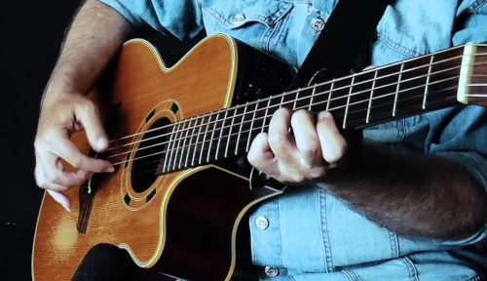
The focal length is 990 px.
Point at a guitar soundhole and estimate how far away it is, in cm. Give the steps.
Pixel: (149, 155)
Edge pixels: (136, 191), (162, 118)
Size in pixels = sqrt((162 - 136)**2 + (191 - 118)**2) = 77 px
Physical size ~ 10.6 cm
Depth = focal length * physical size / size in pixels = 990 * 10.6 / 77 = 136.3 cm
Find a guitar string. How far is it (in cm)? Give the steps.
Pixel: (248, 103)
Edge pixels: (105, 150), (485, 62)
Size in pixels = sqrt((485 - 105)**2 + (150 - 62)**2) = 390 px
Physical size ~ 49.7 cm
Depth = focal length * physical size / size in pixels = 990 * 49.7 / 390 = 126.2 cm
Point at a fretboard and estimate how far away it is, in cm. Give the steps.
Pixel: (321, 97)
Edge pixels: (164, 152), (459, 70)
Size in pixels = sqrt((459 - 164)**2 + (152 - 70)**2) = 306 px
Physical size ~ 32.4 cm
Depth = focal length * physical size / size in pixels = 990 * 32.4 / 306 = 104.8 cm
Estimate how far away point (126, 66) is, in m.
1.517
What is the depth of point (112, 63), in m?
1.554
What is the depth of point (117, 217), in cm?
136.6
